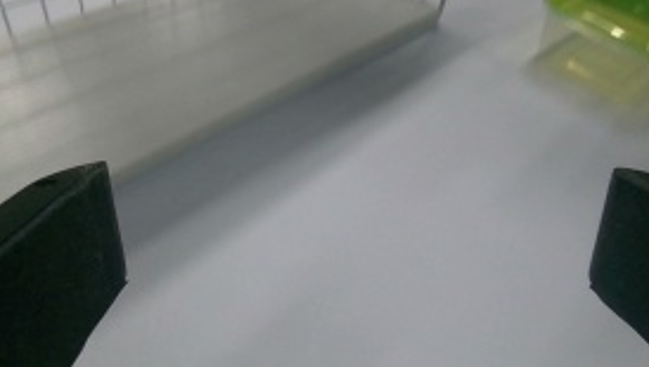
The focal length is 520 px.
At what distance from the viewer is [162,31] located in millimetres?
358

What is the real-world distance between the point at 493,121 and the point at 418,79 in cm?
6.4

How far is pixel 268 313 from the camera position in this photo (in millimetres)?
232

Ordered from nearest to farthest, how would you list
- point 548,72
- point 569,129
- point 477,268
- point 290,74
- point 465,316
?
point 465,316 → point 477,268 → point 290,74 → point 569,129 → point 548,72

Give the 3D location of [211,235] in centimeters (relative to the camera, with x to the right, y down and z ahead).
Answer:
(-5.7, 2.6, 25.8)

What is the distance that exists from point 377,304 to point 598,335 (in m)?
0.111

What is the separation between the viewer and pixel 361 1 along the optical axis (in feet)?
1.409

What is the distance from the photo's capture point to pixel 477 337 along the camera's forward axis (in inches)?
9.42

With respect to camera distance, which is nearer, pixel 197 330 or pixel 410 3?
pixel 197 330

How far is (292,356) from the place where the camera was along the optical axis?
21.9cm

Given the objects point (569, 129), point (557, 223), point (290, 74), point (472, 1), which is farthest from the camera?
point (472, 1)

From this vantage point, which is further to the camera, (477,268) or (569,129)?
(569,129)

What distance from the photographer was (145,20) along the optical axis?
36.5 centimetres

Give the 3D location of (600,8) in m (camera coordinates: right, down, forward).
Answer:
(0.218, -0.138, 0.409)

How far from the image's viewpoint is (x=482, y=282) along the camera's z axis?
0.262m

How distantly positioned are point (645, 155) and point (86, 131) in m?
0.365

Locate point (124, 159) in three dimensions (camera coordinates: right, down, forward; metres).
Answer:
(-0.104, -0.012, 0.266)

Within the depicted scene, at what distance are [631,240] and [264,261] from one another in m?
0.187

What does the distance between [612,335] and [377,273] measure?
0.120 m

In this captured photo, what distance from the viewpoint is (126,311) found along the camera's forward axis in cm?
22.3

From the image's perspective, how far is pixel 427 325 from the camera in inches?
9.43

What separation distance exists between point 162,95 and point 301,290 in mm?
149

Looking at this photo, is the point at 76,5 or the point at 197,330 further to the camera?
the point at 76,5
